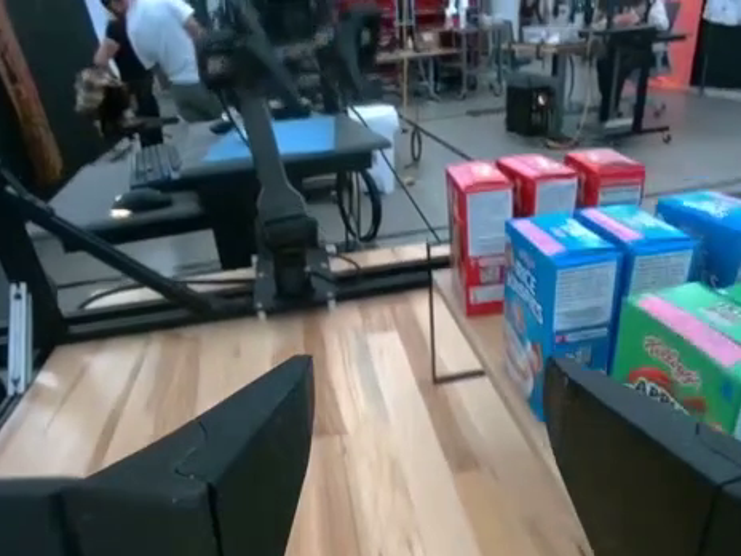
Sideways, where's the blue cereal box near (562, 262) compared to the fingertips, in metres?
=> right: 0.090
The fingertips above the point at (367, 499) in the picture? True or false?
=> true
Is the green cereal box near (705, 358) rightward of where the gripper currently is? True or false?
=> true
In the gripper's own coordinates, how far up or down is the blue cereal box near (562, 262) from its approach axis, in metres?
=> down: 0.031
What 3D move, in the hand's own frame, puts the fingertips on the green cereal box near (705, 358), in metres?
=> right: 0.119, down: 0.042, forward: 0.090
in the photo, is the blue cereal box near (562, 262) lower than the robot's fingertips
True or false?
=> false
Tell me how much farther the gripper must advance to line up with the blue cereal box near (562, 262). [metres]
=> 0.183
